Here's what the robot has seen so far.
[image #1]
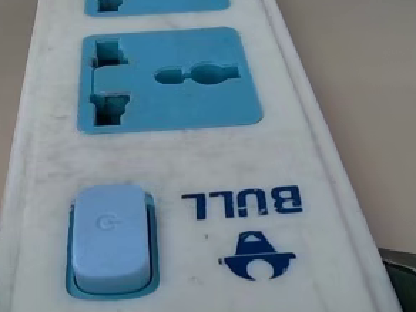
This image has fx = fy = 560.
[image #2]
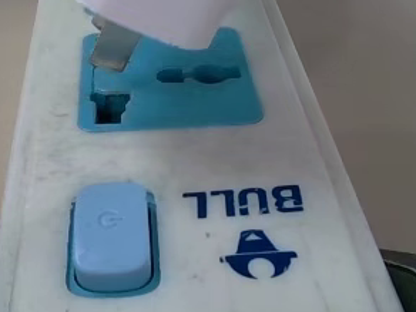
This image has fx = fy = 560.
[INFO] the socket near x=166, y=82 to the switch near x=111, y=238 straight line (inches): 1.8
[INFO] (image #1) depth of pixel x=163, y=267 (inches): 2.9
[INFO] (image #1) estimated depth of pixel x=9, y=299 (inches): 2.7
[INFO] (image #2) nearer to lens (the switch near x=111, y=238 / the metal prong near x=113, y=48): switch
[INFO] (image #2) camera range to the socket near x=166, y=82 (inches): 4.4
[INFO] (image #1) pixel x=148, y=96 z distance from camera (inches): 4.0
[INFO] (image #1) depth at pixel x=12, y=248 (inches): 3.0
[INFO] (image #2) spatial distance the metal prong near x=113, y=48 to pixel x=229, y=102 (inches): 0.9
